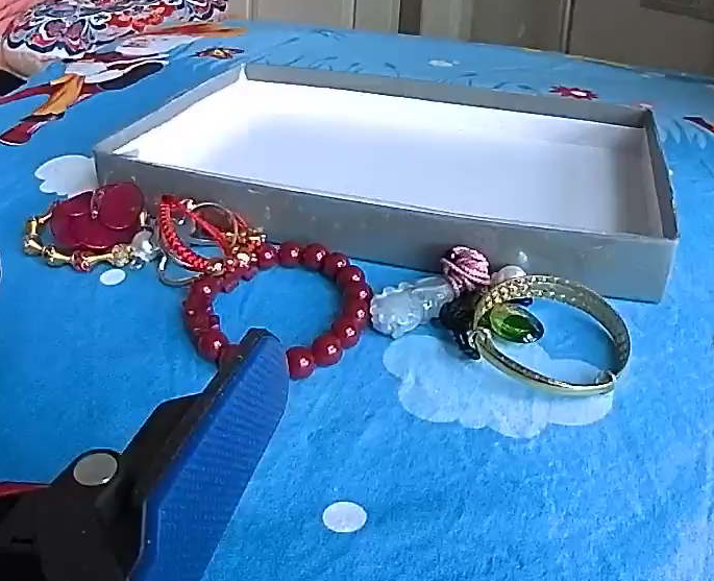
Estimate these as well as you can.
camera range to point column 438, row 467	198 mm
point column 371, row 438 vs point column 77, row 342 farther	point column 77, row 342
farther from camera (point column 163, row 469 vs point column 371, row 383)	point column 371, row 383
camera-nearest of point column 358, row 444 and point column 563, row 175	point column 358, row 444
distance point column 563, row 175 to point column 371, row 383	197 mm
